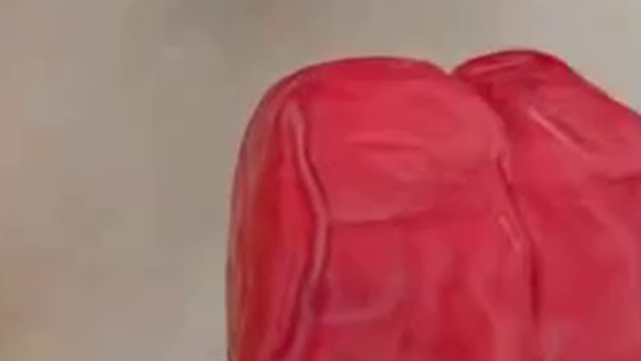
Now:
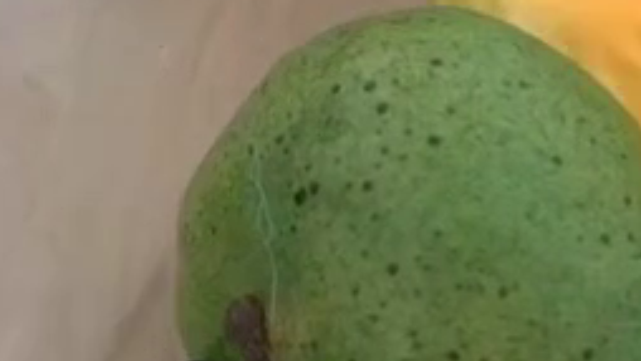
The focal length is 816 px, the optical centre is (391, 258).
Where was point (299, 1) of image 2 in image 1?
out of view
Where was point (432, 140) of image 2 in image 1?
out of view
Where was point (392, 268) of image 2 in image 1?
out of view
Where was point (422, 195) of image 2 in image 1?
out of view
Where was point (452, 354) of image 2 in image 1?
out of view
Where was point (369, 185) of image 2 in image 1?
out of view
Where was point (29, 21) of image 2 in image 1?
out of view
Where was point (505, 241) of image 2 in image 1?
out of view
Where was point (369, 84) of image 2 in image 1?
out of view
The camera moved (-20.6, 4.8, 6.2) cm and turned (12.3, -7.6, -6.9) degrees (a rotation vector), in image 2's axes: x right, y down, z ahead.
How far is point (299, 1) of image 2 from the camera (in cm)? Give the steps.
Same point in image 1: out of view, so can't triangulate
Estimated depth ≈ 20.1 cm
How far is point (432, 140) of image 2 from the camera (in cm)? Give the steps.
Same point in image 1: out of view, so can't triangulate
Estimated depth ≈ 8.1 cm
